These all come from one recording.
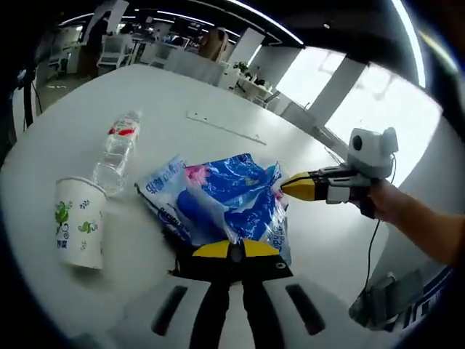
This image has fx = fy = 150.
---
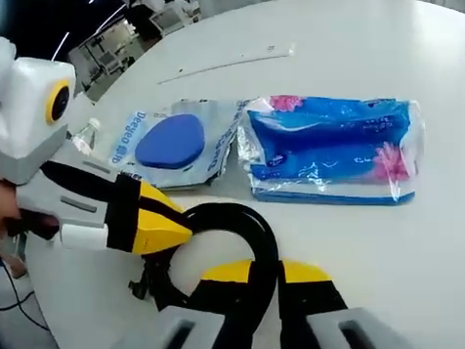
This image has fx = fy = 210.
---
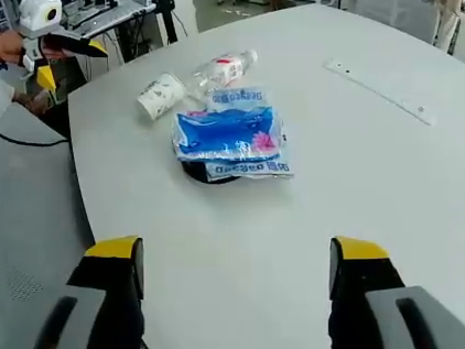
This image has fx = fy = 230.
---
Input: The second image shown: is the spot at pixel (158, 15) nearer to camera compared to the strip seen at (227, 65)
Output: no
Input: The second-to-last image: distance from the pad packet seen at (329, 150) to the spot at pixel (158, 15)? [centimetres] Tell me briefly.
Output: About 315.7 centimeters apart.
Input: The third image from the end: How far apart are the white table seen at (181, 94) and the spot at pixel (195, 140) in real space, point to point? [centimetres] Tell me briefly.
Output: About 31.0 centimeters.
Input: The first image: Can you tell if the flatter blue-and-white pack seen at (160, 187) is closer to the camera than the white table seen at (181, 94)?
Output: yes
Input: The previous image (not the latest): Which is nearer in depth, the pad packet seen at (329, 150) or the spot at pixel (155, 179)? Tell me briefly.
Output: It looks like the pad packet seen at (329, 150) is nearer.
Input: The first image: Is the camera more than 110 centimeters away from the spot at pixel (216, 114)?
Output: no
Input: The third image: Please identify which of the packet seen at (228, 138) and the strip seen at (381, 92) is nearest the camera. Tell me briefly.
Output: Pretty sure it's the packet.
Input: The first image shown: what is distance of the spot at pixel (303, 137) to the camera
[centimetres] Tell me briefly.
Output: I'd estimate 107.0 centimeters.
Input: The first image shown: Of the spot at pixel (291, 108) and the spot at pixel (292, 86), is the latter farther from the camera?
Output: yes
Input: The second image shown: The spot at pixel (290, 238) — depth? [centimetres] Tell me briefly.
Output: Depth: 13.3 centimeters.
